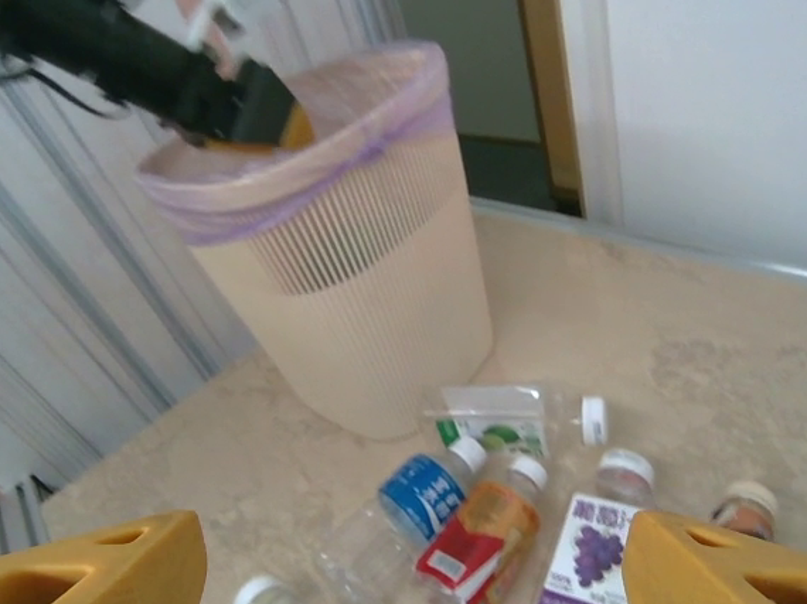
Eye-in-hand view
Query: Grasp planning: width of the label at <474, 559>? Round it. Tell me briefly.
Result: roughly 6 cm
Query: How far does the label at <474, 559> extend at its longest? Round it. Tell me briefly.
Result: My estimate is 9 cm.
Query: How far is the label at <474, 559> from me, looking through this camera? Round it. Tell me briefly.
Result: 38 cm.
